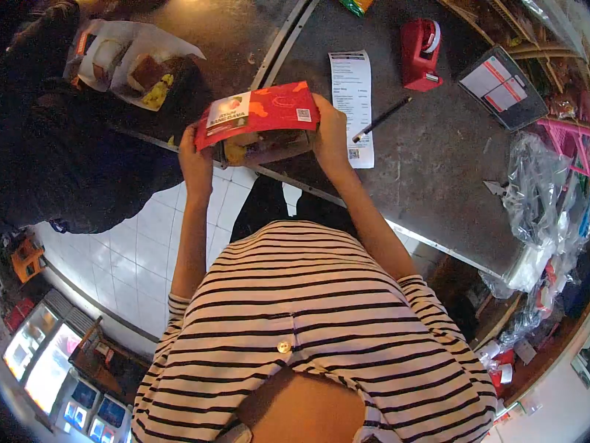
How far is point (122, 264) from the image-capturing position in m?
1.469

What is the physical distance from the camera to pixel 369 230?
0.321 metres

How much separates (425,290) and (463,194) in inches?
14.29

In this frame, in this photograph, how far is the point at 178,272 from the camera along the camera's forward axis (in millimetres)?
308

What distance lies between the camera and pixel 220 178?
123.2 cm

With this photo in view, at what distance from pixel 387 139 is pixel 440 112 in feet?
0.536

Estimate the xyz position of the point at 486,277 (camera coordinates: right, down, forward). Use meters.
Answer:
(0.852, 0.257, 0.729)

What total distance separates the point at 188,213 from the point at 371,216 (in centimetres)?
26.4

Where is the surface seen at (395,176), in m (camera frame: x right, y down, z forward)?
(0.214, -0.098, 0.450)

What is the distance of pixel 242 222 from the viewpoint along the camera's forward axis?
56.8 centimetres

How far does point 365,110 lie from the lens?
0.396 m

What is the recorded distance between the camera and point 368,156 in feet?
1.415

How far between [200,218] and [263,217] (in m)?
0.317

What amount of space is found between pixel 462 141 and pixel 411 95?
18.5 cm

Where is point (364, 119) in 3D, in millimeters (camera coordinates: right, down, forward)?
(135, -203, 406)

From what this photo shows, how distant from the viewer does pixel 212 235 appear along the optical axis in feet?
4.490

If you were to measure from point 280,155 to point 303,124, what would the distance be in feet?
0.416

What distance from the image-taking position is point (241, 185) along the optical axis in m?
1.227
